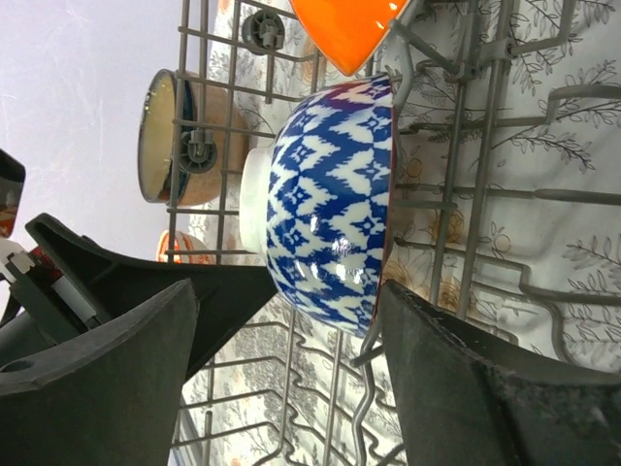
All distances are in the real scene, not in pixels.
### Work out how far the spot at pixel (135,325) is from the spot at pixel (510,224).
About 151 millimetres

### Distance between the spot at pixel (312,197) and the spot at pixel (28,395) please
About 105 millimetres

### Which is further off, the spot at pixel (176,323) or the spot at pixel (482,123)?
The spot at pixel (482,123)

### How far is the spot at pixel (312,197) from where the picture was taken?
About 145 millimetres

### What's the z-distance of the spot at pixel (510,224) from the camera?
About 179 millimetres

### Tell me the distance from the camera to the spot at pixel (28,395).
About 53 millimetres

